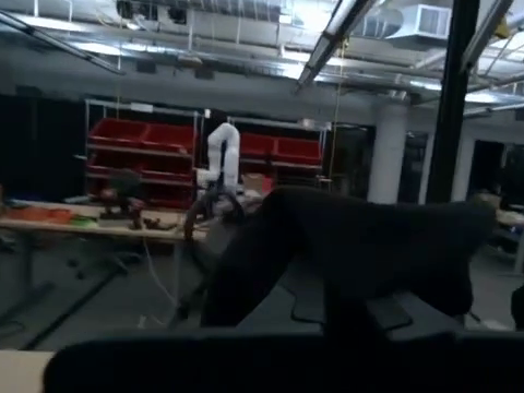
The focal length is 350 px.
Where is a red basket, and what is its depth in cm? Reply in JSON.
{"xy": [115, 132], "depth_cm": 343.8}
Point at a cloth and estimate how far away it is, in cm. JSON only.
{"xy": [386, 250], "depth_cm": 10.3}
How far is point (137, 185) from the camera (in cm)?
300.4
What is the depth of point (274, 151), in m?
3.412
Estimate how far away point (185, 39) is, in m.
3.570
